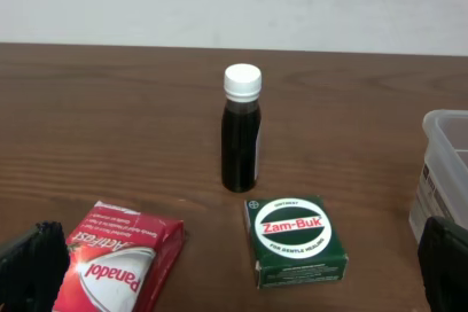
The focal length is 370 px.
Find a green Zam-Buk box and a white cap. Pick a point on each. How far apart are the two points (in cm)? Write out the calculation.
Green Zam-Buk box: at (298, 254), depth: about 25.8 cm
White cap: at (243, 76), depth: about 29.1 cm
Offset in the image plane: about 13.1 cm
Depth offset = 29.1 - 25.8 = 3.3 cm
Straight-line distance = sqrt(offset in the image plane^2 + depth offset^2) = sqrt(13.1^2 + 3.3^2) = 13.5 cm
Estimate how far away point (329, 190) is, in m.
0.346
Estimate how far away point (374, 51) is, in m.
0.607
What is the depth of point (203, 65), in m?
0.570
